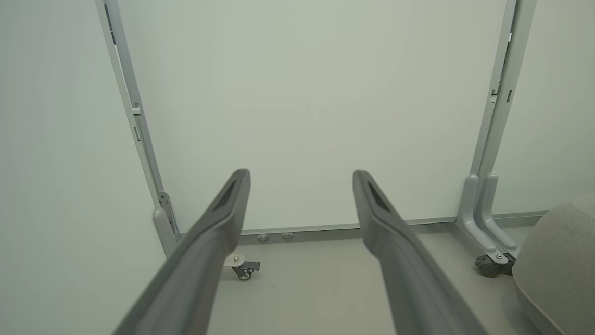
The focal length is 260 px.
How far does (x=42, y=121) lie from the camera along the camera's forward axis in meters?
0.348

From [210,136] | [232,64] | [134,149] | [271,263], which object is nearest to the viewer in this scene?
[134,149]

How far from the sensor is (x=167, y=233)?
0.670m

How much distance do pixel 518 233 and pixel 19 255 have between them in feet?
4.123

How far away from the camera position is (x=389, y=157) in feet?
2.485

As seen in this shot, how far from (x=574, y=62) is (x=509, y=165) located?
0.329 metres

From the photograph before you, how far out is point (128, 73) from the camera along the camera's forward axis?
0.611 m

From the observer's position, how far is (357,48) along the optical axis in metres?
0.634

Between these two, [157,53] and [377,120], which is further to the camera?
[377,120]

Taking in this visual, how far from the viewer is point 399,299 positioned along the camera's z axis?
6.9 cm

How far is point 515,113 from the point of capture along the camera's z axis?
72.6 cm

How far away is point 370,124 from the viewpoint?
715mm

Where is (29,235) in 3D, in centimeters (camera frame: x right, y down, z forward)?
(-36.4, 9.2, 32.4)

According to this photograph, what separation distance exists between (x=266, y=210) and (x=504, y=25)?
2.703 feet

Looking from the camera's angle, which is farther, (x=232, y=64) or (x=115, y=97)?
(x=232, y=64)

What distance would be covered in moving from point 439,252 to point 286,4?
841 millimetres

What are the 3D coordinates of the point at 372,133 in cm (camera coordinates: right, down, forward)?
(21.3, -9.6, 72.5)

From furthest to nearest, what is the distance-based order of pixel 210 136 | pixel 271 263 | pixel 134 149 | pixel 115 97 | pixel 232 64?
pixel 271 263 > pixel 210 136 > pixel 232 64 > pixel 134 149 > pixel 115 97

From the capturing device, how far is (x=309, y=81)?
2.161ft

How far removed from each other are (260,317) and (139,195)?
16.52 inches

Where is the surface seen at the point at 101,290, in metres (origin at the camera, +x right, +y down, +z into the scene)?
(-0.360, 0.226, 0.450)

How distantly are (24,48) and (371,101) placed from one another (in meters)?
0.684

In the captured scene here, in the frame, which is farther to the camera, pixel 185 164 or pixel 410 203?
pixel 410 203
